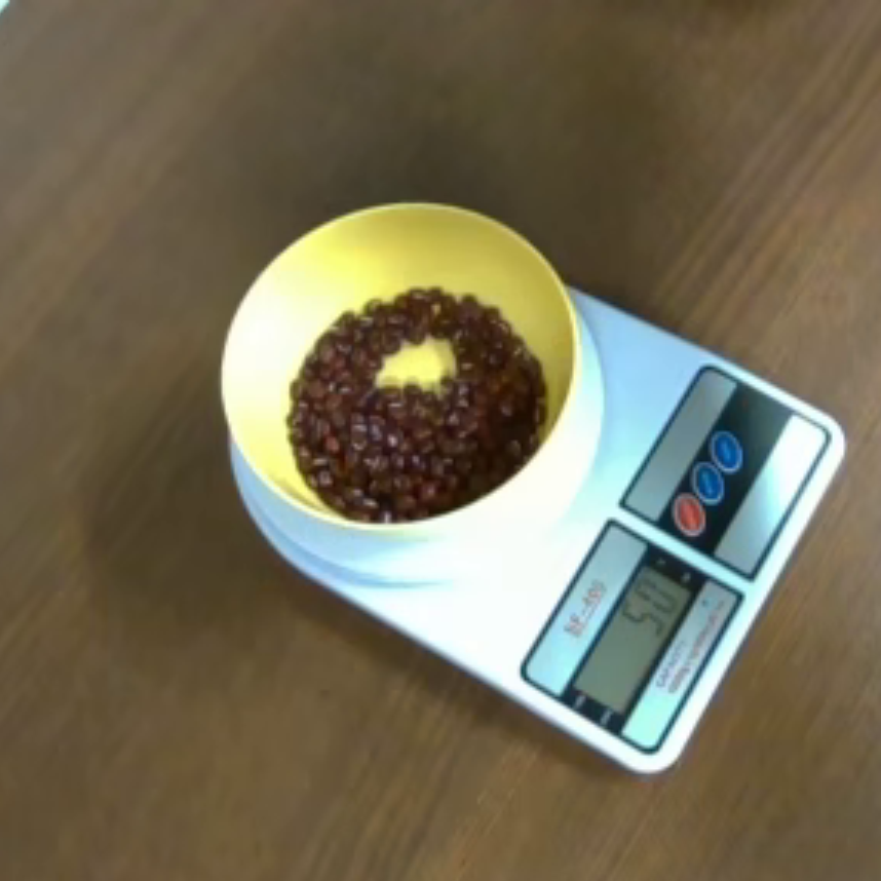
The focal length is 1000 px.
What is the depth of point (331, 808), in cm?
36.9
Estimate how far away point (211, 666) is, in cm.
39.3
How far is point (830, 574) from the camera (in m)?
0.38
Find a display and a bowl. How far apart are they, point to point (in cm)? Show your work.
Display: pixel (654, 602), depth: about 36.0 cm
Bowl: pixel (395, 247), depth: about 36.1 cm
Difference in the image plane: about 15.8 cm
Depth difference = 36.1 - 36.0 = 0.1 cm
Distance = sqrt(difference in the image plane^2 + depth difference^2) = sqrt(15.8^2 + 0.1^2) = 15.8 cm
